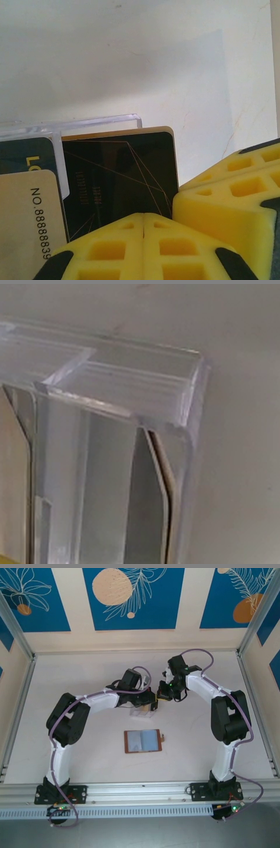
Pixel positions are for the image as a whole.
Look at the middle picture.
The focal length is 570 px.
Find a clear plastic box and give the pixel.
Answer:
[66, 373]

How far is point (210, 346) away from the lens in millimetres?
153

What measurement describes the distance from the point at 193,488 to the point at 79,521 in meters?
0.04

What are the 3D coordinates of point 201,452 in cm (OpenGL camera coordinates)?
(1.7, -0.8, -15.9)

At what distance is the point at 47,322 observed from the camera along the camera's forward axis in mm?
178

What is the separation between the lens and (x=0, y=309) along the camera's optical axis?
0.19 m

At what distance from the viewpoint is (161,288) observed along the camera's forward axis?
6.17 inches

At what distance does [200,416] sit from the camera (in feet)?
0.51

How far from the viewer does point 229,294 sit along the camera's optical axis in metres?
0.15

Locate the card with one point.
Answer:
(161, 547)

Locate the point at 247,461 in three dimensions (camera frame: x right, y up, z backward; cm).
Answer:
(2.9, -1.0, -15.3)

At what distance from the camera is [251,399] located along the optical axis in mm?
149

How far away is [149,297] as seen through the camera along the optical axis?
0.521 feet
